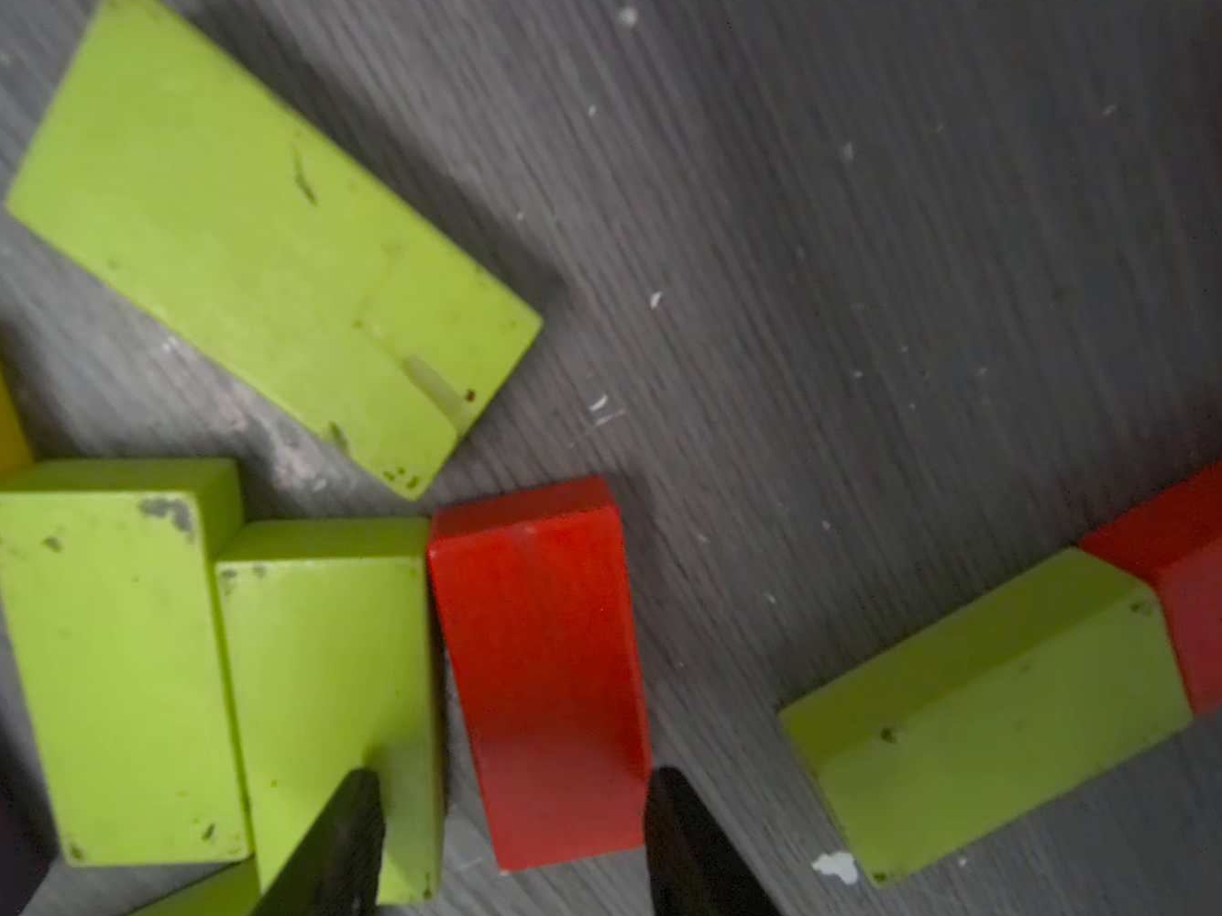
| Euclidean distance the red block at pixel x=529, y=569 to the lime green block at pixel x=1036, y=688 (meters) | 0.084 |
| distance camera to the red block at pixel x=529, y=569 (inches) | 3.5 |
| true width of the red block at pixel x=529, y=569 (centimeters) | 2.8 |
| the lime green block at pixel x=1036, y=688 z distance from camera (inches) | 3.9 |
